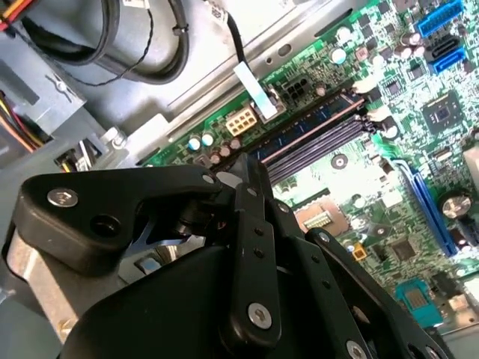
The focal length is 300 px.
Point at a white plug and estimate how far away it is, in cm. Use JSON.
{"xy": [242, 120], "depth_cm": 19.0}
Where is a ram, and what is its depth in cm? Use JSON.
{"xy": [318, 120], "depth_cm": 17.4}
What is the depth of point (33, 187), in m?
0.068
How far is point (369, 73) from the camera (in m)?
0.185
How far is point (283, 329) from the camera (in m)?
0.069
